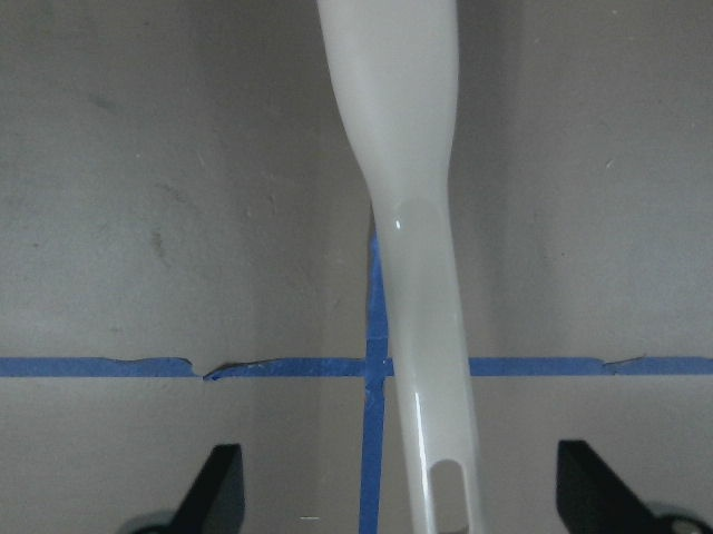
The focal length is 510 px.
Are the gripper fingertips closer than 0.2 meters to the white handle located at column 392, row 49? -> Yep.
